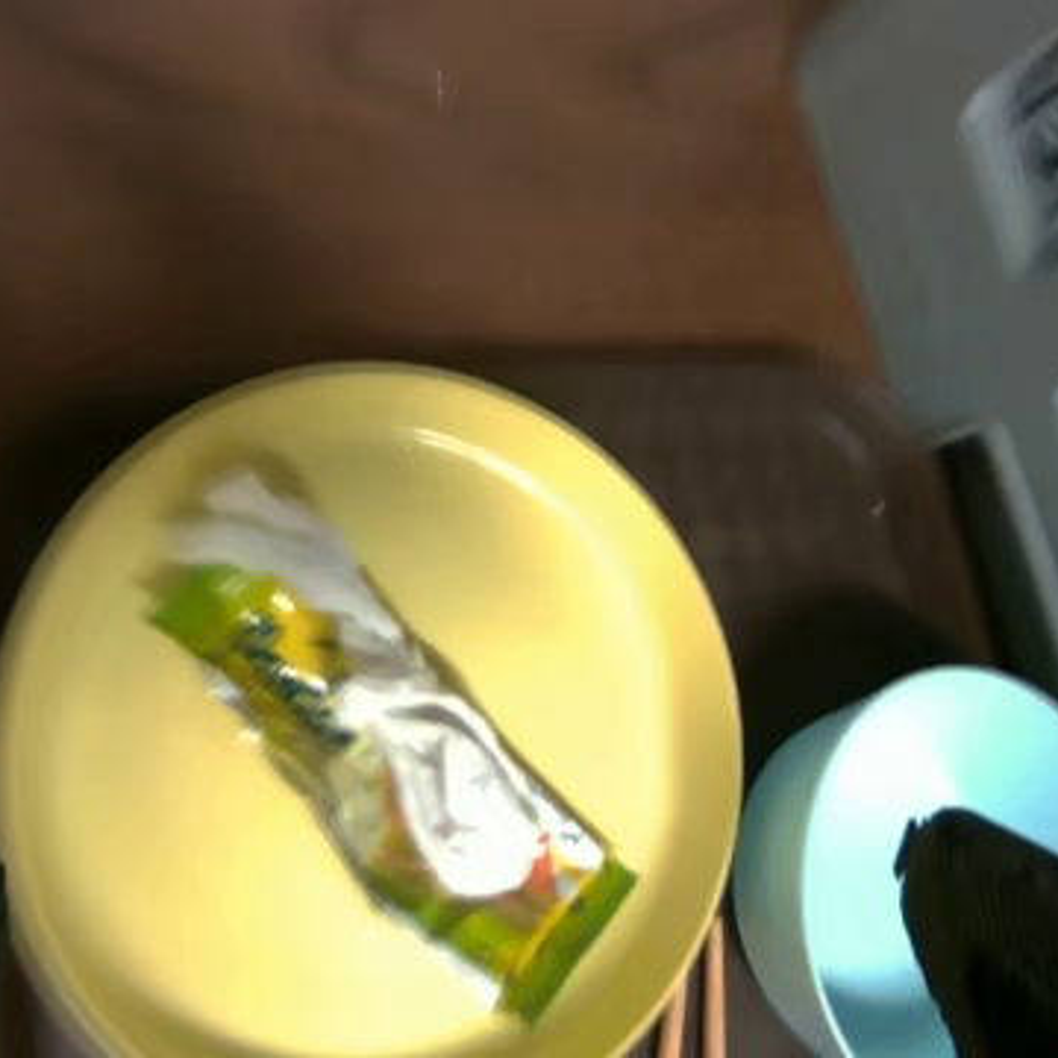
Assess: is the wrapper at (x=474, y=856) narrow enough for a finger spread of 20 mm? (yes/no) no
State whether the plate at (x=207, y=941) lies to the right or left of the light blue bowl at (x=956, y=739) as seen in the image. left
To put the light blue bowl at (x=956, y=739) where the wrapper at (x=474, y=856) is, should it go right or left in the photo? left
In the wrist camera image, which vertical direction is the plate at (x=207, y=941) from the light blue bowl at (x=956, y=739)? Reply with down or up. down
